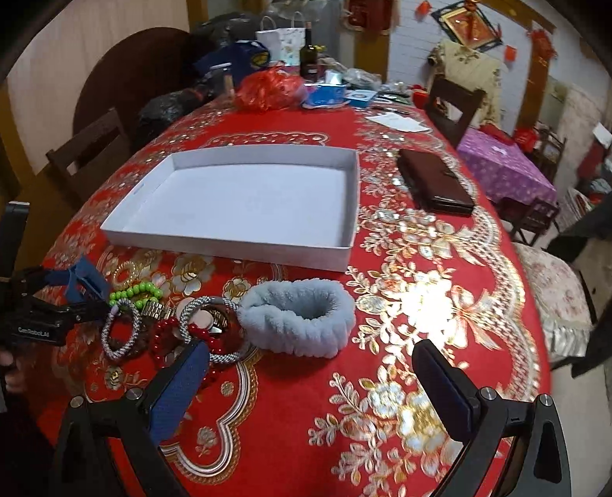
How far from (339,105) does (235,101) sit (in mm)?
331

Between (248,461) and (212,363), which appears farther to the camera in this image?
(212,363)

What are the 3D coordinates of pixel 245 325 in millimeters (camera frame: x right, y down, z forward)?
(-41, 51, 153)

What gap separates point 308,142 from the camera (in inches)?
17.29

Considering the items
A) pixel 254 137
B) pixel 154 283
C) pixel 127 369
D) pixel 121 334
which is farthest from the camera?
pixel 254 137

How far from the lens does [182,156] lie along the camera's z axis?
38.2cm

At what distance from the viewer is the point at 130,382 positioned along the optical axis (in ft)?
0.484

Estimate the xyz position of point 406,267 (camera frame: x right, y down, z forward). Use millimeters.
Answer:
(102, 18, 228)

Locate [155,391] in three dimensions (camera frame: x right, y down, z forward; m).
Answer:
(-0.054, 0.048, 0.061)

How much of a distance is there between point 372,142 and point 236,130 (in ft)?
1.046

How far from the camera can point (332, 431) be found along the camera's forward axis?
0.429 ft

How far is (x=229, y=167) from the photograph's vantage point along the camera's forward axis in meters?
0.377

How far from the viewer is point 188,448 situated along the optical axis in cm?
11.7

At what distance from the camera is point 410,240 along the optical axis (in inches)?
9.96

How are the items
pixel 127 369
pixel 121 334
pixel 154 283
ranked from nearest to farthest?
1. pixel 127 369
2. pixel 121 334
3. pixel 154 283

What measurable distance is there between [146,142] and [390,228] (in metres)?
1.012

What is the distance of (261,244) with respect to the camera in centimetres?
21.3

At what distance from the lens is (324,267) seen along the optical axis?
22.3 centimetres

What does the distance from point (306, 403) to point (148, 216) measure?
1.062ft

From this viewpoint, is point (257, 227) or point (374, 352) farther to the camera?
point (257, 227)

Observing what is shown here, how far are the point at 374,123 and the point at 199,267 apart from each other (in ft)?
1.750

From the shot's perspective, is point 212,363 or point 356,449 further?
point 212,363

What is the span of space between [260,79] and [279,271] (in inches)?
26.39
